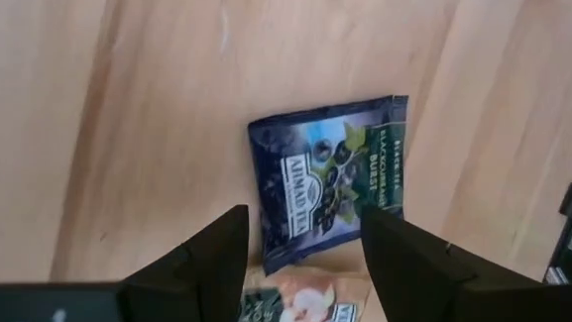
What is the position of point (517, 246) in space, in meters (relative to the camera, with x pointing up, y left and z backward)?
(-0.062, -0.169, -0.235)

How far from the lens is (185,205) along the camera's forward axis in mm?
115

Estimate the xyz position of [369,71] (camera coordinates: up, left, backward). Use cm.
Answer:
(3.8, -3.6, -13.9)

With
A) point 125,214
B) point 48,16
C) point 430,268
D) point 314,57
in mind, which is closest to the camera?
point 430,268

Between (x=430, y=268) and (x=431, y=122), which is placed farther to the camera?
(x=431, y=122)

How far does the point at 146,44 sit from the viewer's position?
0.321 feet

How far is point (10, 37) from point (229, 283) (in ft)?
0.285

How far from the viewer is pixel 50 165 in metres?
0.093

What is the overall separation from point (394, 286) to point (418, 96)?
0.341 feet

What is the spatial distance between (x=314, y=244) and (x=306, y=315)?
0.035 metres

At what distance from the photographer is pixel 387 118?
14.5 centimetres

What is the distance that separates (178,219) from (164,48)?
0.192ft

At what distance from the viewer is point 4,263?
0.303 feet

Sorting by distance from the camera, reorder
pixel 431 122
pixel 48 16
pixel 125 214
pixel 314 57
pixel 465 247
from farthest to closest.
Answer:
pixel 465 247
pixel 431 122
pixel 314 57
pixel 125 214
pixel 48 16

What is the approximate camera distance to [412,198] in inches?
6.70

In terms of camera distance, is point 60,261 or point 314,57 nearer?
point 60,261

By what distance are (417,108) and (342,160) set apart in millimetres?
52

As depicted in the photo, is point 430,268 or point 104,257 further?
point 104,257

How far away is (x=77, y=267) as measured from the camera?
4.02 inches

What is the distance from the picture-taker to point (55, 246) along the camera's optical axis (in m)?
0.098

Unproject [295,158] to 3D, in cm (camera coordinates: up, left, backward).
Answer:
(0.1, -0.4, -12.4)

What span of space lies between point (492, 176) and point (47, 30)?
22.9 cm

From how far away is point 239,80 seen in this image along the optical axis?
4.49 inches
